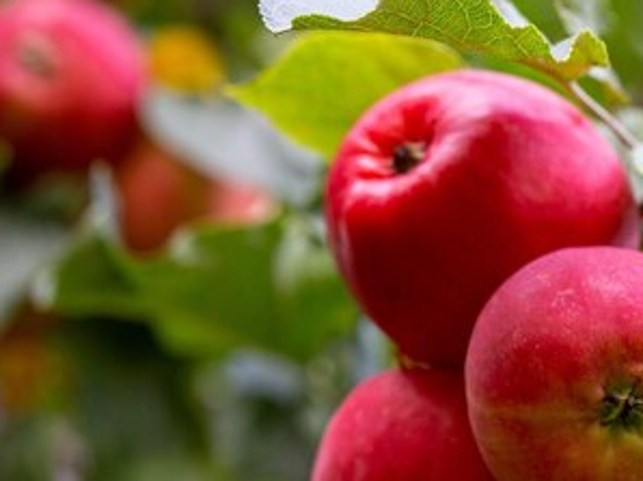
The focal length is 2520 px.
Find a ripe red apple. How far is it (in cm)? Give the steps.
Location: (462, 201)
Opposite edges: (348, 281), (583, 117)
Apparent size = sqrt((583 - 348)^2 + (281 - 117)^2) = 287 px
Physical size ≈ 6.1 cm
Distance from the camera = focal length * physical size / apparent size = 2520 * 6.1 / 287 = 53.6 cm
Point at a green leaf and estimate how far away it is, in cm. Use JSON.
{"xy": [411, 5], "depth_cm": 51.6}
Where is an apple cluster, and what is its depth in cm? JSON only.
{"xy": [527, 365], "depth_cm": 50.0}
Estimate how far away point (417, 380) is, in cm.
55.3
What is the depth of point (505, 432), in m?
0.505
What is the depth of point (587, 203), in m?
0.539
